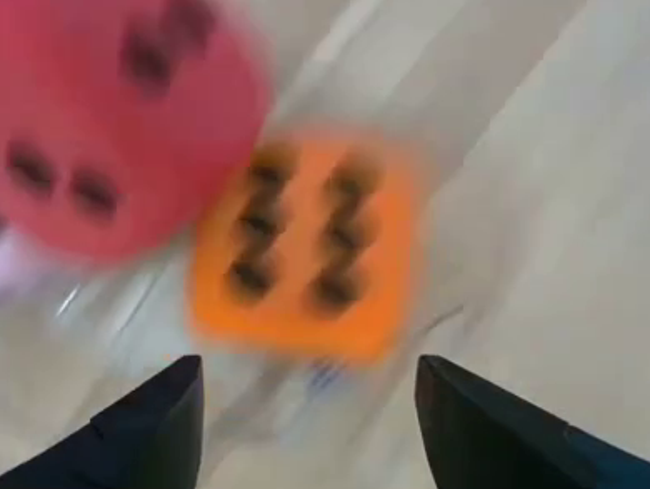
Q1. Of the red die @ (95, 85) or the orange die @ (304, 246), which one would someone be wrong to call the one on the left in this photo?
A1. the orange die

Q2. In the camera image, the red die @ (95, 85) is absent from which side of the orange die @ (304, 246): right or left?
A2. right

